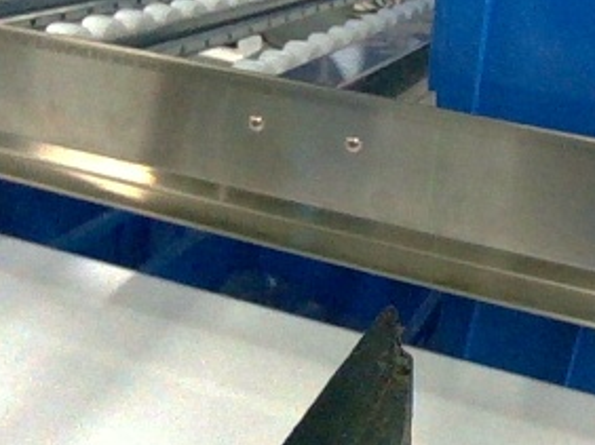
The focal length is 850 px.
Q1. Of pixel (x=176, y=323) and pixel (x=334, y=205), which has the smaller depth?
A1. The nearer one is pixel (x=334, y=205).

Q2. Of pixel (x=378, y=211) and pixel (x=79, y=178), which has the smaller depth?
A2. The nearer one is pixel (x=378, y=211).

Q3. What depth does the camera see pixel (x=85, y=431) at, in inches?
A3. 19.4 in.

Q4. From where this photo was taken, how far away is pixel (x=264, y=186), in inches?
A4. Roughly 18.7 in from the viewpoint.

